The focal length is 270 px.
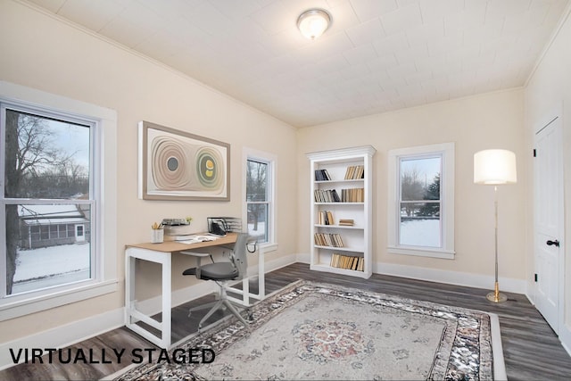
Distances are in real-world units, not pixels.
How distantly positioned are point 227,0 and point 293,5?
53 cm

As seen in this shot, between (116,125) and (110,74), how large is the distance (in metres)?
0.49

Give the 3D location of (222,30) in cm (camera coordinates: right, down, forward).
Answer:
(-58, -147, 247)

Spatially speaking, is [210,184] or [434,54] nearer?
[434,54]

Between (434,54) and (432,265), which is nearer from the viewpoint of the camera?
(434,54)

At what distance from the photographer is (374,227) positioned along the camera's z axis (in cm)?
464

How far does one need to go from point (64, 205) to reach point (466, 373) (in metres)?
3.46

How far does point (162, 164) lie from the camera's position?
300 centimetres

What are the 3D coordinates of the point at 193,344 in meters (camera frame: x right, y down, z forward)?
(-0.77, 1.28, 2.23)

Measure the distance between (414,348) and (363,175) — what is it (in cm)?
284

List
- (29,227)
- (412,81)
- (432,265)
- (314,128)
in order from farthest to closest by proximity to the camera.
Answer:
1. (314,128)
2. (432,265)
3. (412,81)
4. (29,227)

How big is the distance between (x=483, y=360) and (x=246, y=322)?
1950 mm

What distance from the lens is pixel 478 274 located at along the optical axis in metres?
3.82

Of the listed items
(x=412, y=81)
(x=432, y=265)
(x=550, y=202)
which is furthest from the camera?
(x=432, y=265)

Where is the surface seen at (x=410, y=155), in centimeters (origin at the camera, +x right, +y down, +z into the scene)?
(205, -57, 439)

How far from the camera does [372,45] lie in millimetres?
2680

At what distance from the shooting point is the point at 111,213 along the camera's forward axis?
2.57m

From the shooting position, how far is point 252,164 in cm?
452

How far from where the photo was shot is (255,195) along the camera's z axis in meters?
4.54

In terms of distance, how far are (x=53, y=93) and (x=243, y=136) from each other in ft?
7.59

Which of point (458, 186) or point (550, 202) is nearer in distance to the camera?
point (550, 202)

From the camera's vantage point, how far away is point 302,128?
549 centimetres

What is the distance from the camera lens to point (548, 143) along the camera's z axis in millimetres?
2768
